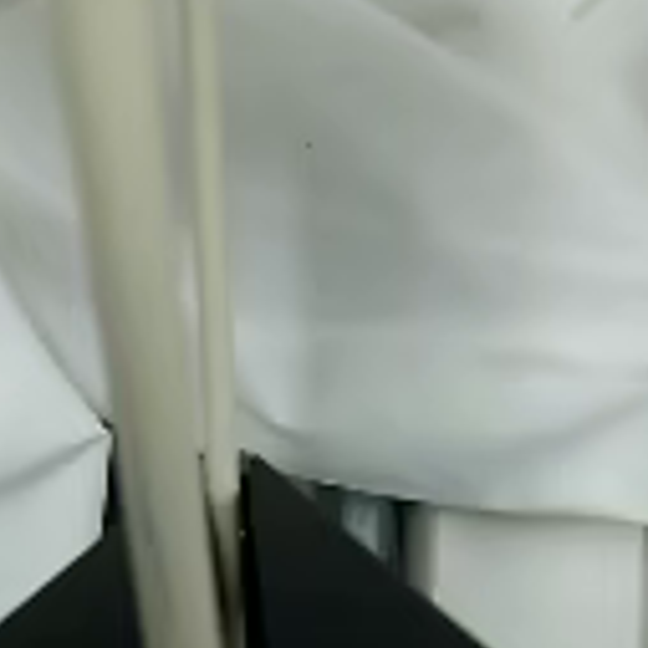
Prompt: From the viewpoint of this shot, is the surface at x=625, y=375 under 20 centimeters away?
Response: no

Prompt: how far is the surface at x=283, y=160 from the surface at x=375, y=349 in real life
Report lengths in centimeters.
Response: 4.8 centimeters

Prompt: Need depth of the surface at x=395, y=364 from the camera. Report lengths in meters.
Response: 0.282 meters

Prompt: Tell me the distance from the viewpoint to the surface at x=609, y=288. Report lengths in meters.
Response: 0.284 meters

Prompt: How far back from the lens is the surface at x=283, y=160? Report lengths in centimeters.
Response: 28.2 centimeters

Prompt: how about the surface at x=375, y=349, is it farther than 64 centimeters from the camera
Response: no

